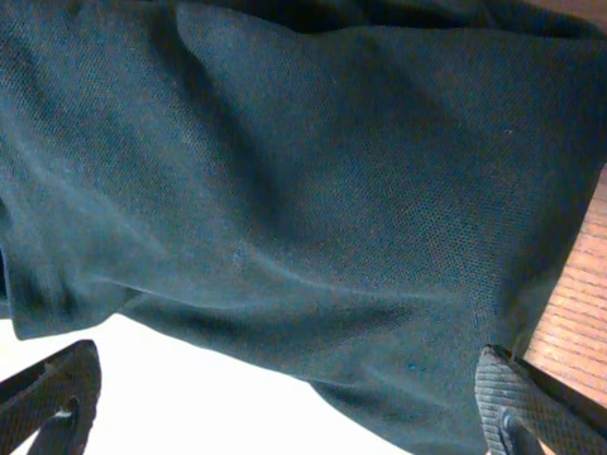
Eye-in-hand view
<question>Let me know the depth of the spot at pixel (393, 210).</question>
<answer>about 11.8 cm</answer>
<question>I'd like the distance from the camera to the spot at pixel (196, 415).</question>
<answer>about 23.7 cm</answer>
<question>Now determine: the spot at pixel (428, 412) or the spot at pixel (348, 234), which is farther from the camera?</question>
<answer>the spot at pixel (428, 412)</answer>
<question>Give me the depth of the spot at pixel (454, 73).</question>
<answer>about 11.3 cm</answer>
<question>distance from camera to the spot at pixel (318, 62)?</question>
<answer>about 11.7 cm</answer>
